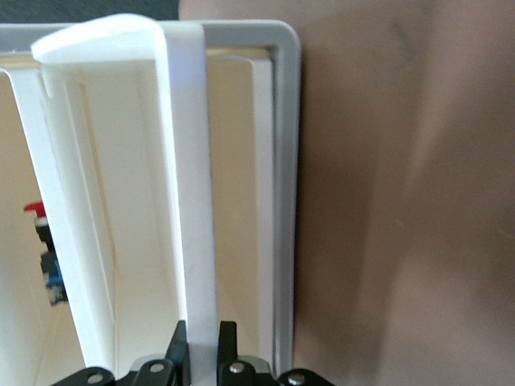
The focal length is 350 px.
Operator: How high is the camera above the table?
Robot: approx. 11 cm
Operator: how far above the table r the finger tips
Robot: approx. 9 cm
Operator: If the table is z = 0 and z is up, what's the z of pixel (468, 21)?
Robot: approx. 0 cm
